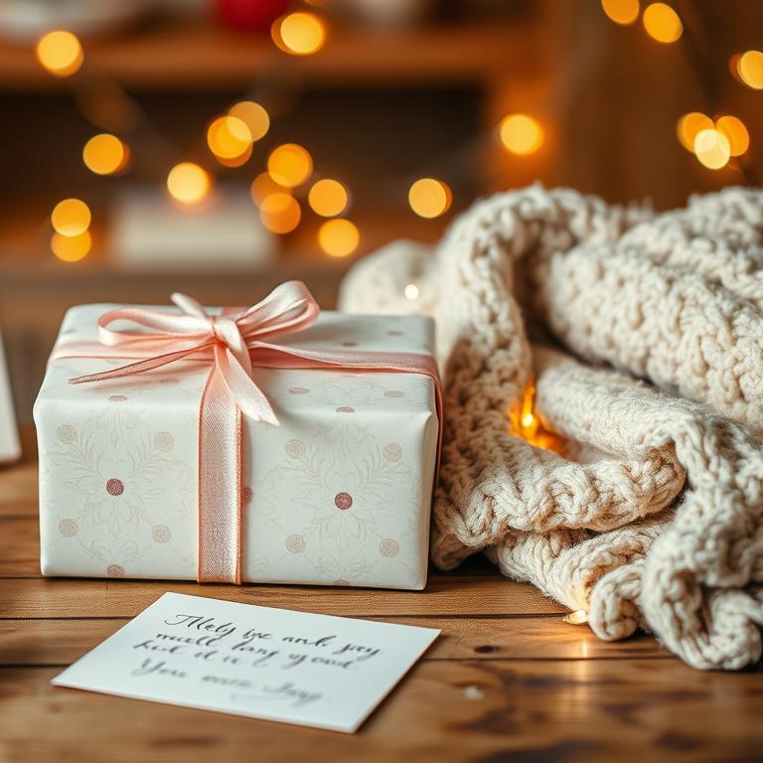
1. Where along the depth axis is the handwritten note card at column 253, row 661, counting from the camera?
32.7 in
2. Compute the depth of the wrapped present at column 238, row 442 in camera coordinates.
34.7 in
